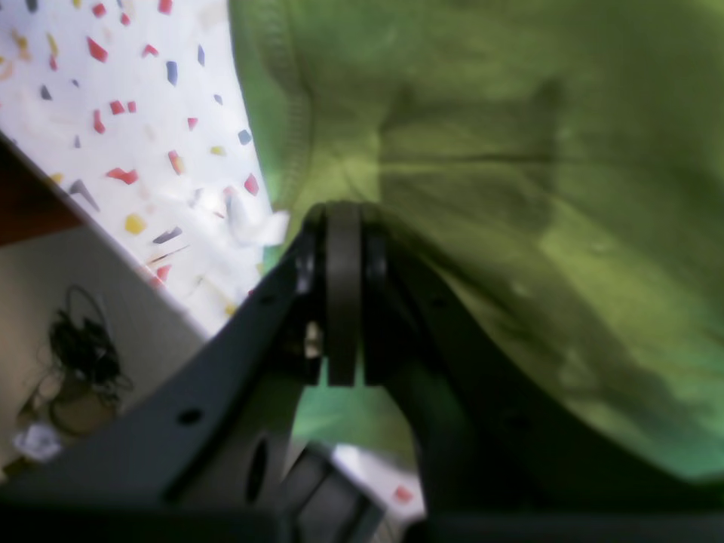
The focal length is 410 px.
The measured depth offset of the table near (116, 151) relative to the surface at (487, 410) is fifteen centimetres.
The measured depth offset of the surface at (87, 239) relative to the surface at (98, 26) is one hundred thirty-three centimetres.
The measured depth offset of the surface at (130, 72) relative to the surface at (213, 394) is thirteen centimetres.
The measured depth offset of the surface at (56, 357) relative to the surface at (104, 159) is one hundred seventy-five centimetres.
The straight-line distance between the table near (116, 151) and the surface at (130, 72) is four centimetres.
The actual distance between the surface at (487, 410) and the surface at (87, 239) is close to one hundred eighty centimetres.
